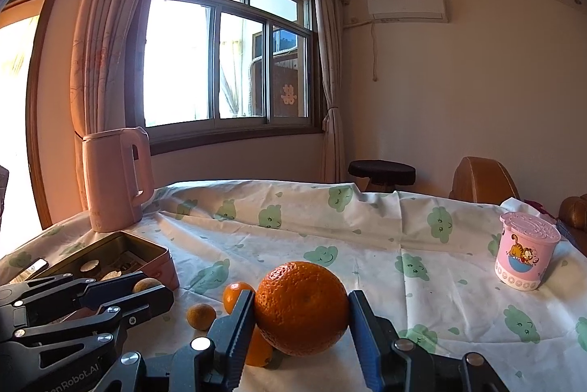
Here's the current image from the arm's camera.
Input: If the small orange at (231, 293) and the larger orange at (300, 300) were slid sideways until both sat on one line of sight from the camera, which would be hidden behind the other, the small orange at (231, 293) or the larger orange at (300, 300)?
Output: the small orange
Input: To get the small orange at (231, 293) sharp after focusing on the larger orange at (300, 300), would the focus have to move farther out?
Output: yes
